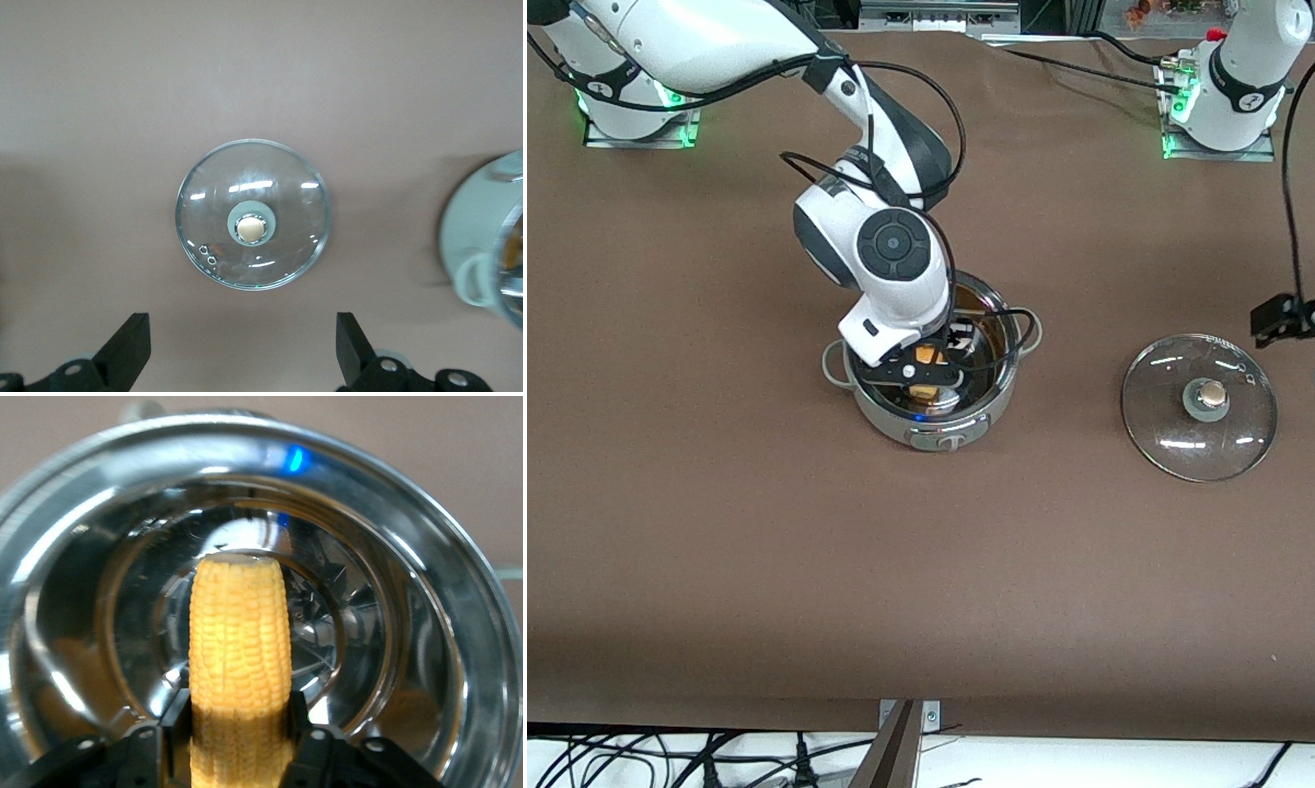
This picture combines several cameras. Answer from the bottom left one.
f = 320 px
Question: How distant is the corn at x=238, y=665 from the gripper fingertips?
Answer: 4.4cm

